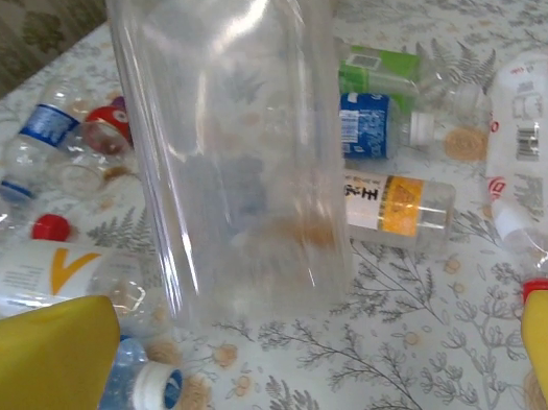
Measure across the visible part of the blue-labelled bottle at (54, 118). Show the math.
True size ≈ 15.0 cm
Edges: (8, 187), (80, 81)
Size in the image = √((80 − 8)² + (187 − 81)²) = 128 px
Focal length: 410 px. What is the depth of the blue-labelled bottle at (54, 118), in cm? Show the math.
Depth = focal length × true size ÷ size in the image = 410 × 15.0 ÷ 128 = 48.0 cm
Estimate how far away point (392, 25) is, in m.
0.54
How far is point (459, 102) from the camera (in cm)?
38.7
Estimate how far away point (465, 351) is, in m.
0.29
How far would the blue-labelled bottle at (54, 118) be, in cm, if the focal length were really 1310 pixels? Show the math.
Depth = focal length × true size ÷ size in the image = 1310 × 15.0 ÷ 128 = 153.5 cm
